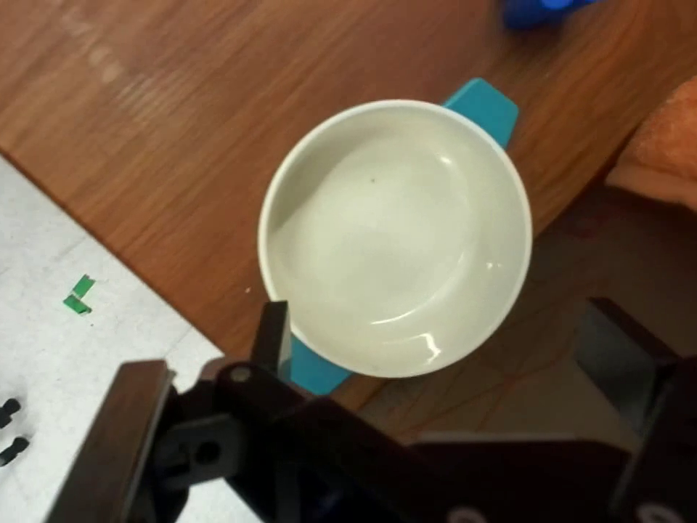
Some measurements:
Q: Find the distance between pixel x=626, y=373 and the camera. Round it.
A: 5 inches
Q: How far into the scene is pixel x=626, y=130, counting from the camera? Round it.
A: 12 inches
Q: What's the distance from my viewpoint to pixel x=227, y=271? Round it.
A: 12 inches
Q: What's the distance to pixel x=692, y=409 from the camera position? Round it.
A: 4 inches
